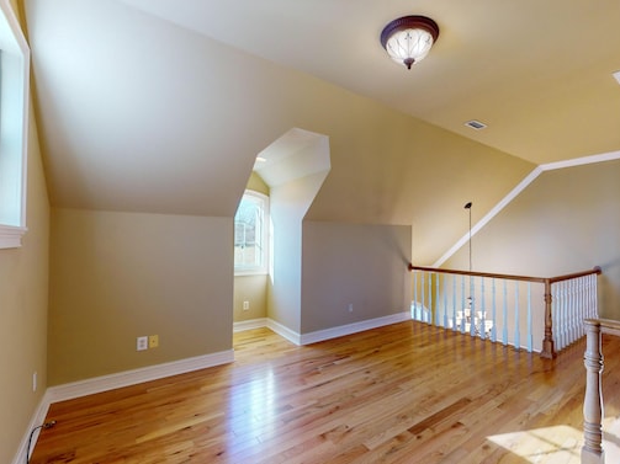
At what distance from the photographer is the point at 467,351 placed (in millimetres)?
3426

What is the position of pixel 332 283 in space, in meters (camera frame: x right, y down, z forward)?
(0.32, 0.69, 4.10)

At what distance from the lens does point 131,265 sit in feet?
9.80

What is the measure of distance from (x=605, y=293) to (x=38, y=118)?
6.77 m

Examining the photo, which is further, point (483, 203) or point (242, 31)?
point (483, 203)

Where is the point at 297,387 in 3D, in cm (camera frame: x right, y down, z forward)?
(-9, 139, 278)

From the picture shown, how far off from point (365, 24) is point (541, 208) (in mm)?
4968

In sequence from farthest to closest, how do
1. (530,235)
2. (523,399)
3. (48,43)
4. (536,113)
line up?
(530,235), (536,113), (523,399), (48,43)

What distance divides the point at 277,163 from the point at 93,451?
10.6 ft

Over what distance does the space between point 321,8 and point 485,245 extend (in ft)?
18.3

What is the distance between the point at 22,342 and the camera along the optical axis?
1992 millimetres

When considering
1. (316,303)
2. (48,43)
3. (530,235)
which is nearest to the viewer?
(48,43)

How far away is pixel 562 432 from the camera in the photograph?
1.99 metres

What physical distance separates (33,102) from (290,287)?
2.93 metres

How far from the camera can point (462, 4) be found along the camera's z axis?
1.65 meters

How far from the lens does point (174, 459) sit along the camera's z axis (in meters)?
1.95

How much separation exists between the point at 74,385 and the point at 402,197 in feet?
13.2

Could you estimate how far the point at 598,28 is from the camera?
1.79 metres

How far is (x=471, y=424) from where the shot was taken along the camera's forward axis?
83.9 inches

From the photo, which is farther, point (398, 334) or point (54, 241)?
point (398, 334)

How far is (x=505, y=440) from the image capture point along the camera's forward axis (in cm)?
195

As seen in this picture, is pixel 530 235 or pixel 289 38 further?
pixel 530 235

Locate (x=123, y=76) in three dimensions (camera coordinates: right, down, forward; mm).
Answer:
(-1201, -1014, 2128)
